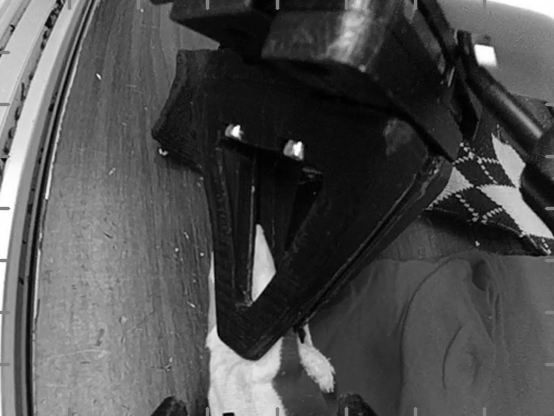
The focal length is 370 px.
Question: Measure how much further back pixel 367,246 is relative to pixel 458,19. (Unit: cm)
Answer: 3.0 cm

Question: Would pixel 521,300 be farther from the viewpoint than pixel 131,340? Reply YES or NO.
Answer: YES

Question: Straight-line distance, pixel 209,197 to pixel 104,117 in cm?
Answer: 9.1 cm

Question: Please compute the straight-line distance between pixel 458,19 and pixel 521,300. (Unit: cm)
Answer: 15.0 cm

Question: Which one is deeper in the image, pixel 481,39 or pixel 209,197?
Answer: Pixel 209,197

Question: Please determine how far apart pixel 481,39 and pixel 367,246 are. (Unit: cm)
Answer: 6.1 cm

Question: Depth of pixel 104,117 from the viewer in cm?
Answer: 15.5 cm

